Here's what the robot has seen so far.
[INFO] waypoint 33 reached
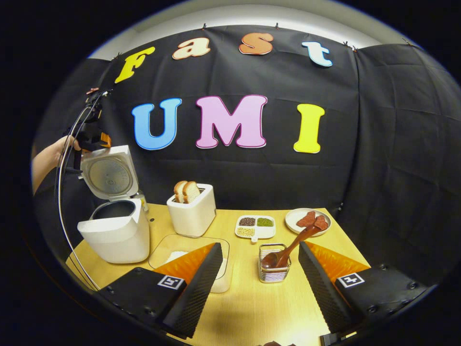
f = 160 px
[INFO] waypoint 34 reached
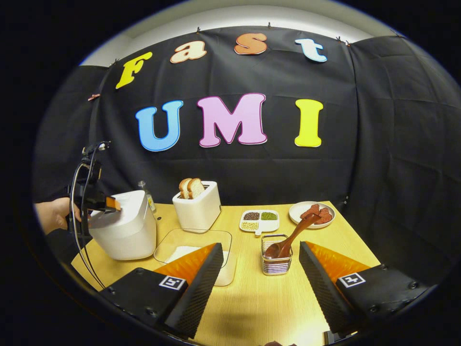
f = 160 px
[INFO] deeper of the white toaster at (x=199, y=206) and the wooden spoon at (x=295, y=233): the white toaster
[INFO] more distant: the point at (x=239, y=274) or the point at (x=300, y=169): the point at (x=300, y=169)
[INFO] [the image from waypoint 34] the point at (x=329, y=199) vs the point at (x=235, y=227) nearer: the point at (x=235, y=227)
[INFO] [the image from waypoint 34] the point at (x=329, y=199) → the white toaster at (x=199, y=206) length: 30.1 in
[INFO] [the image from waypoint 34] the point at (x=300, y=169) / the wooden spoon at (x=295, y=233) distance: 21.8 in
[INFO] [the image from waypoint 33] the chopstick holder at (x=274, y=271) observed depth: 11.1 in
